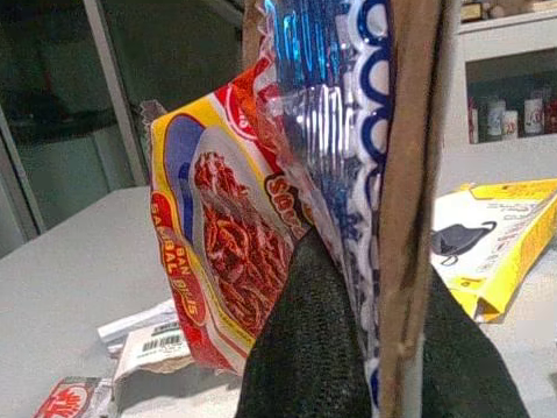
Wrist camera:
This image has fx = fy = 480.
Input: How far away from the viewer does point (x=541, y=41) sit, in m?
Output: 0.994 m
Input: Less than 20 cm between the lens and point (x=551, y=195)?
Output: No
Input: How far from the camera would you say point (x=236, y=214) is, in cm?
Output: 13.5 cm
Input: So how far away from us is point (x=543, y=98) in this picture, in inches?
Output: 43.1 in
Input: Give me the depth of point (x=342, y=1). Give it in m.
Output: 0.065 m
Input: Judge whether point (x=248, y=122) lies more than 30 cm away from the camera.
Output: No
